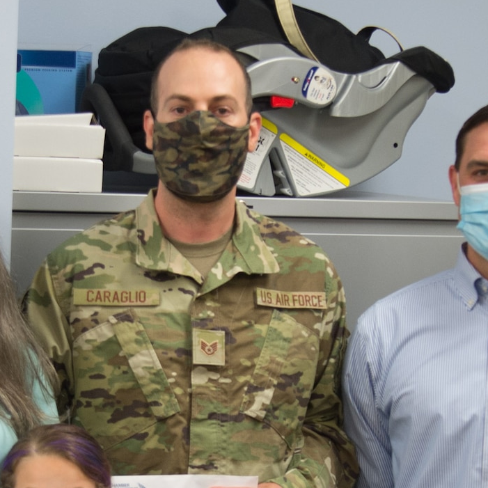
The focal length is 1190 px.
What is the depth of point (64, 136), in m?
2.496
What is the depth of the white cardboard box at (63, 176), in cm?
248.8
